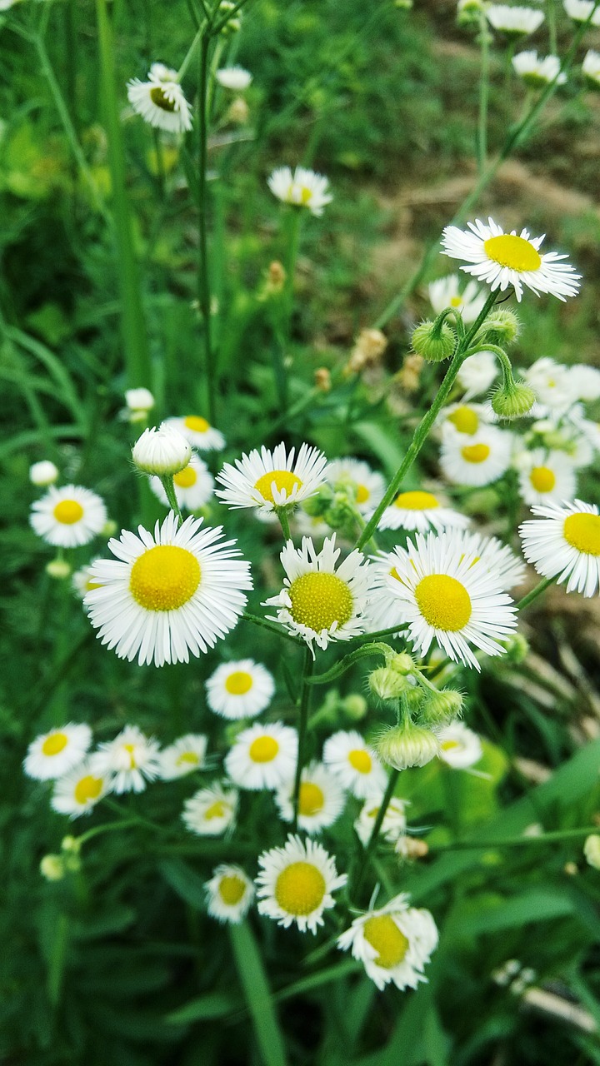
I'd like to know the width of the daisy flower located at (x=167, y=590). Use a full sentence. Edge to edge, the daisy flower located at (x=167, y=590) spans 0.6 inches.
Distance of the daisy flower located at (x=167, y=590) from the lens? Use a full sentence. From the look of it, the daisy flower located at (x=167, y=590) is 4.0 inches from the camera.
